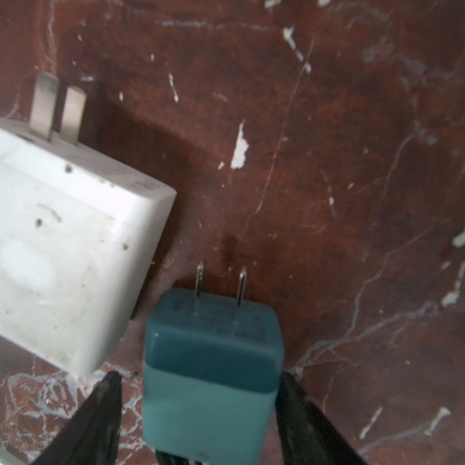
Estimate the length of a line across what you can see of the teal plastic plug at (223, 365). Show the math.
True size ≈ 4.1 cm
Edges: (143, 357), (280, 372)
Size in the image = √((280 - 143)² + (372 - 357)²) = 138 px
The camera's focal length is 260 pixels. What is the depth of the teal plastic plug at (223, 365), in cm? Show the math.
Depth = focal length · true size / size in the image = 260 · 4.1 / 138 = 7.7 cm
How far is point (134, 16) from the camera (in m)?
0.084
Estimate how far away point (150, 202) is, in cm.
6.6
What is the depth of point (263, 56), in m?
0.080
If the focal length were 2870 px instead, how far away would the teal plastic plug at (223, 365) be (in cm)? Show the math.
Depth = focal length · true size / size in the image = 2870 · 4.1 / 138 = 85.3 cm
